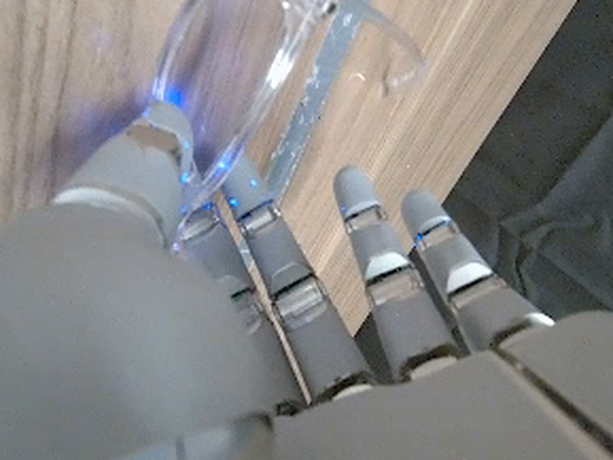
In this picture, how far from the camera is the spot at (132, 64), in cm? 14.6 cm
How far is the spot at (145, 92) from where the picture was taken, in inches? 6.1 in
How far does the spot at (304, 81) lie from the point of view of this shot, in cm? 20.9 cm
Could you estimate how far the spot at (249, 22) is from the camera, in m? 0.169 m
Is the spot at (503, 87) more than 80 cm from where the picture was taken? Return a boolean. false
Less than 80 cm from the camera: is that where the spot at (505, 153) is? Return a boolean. true
